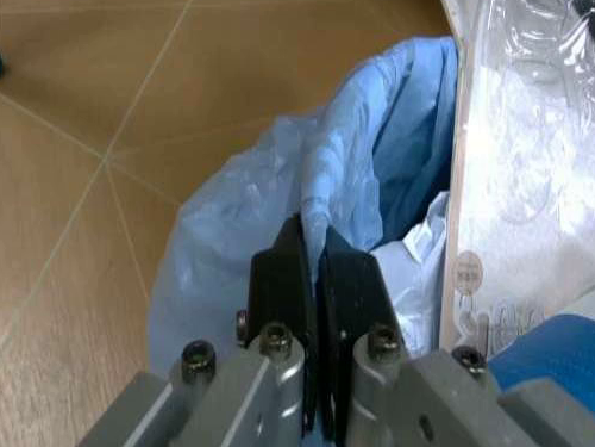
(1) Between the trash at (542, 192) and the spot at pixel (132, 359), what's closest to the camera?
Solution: It looks like the trash at (542, 192) is nearer.
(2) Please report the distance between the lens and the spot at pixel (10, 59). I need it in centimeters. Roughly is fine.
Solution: 35 centimeters.
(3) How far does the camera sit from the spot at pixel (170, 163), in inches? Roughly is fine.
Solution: Looks like 15 inches.
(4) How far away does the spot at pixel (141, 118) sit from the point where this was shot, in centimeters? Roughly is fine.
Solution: Depth: 38 centimeters.
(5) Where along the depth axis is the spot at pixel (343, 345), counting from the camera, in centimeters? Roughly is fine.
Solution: Its depth is about 9 centimeters.
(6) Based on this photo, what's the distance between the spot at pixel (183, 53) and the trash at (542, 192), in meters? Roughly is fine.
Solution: That's roughly 0.38 meters.
